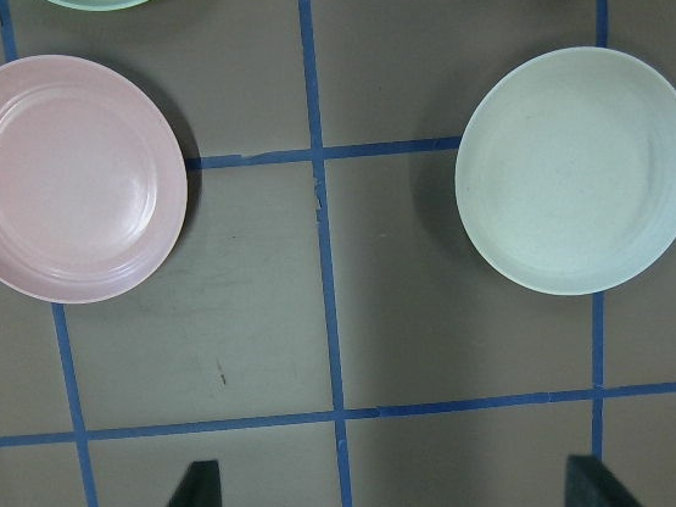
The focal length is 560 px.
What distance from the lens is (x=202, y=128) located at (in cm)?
48.1

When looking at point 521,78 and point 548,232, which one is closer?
point 521,78

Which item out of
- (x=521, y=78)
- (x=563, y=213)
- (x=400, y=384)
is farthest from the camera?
(x=400, y=384)

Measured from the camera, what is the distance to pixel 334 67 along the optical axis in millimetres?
473

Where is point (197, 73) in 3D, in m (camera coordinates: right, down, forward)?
(-0.116, -0.149, 0.474)

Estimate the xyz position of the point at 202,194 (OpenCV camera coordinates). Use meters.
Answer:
(-0.116, -0.051, 0.490)

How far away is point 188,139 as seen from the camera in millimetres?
483

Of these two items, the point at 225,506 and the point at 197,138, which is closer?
the point at 197,138

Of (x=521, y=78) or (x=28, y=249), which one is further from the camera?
(x=28, y=249)

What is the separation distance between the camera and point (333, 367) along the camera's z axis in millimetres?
516

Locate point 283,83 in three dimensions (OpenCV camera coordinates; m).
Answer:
(-0.046, -0.141, 0.475)

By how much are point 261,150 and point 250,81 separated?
0.057 meters

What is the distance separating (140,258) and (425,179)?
256mm

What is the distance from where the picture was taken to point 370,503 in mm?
539

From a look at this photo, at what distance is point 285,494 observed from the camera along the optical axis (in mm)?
537

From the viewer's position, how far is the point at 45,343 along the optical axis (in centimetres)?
51.1

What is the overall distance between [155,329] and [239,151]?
177 mm

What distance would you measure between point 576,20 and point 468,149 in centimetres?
13.9

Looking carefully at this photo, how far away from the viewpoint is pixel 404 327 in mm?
510

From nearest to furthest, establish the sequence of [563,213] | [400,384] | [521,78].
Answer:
[521,78], [563,213], [400,384]

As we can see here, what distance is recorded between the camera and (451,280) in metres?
0.503

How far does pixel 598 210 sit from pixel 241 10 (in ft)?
1.128

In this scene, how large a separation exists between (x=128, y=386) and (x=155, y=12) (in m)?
0.325
